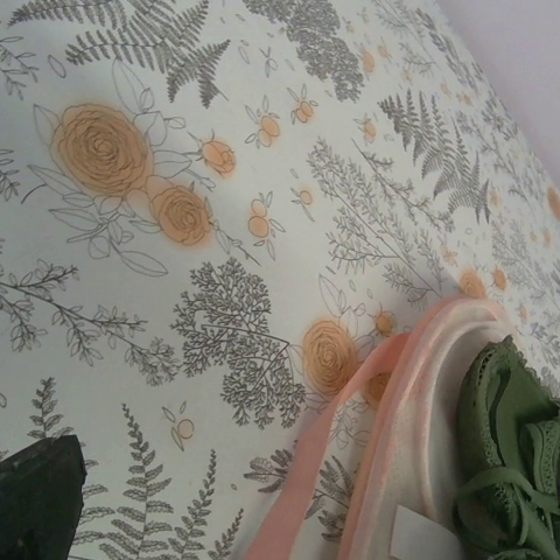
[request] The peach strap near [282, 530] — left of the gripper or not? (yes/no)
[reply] yes
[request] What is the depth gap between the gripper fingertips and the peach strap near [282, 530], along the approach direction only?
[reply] 2.9 in
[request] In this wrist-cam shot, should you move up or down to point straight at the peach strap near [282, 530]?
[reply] down
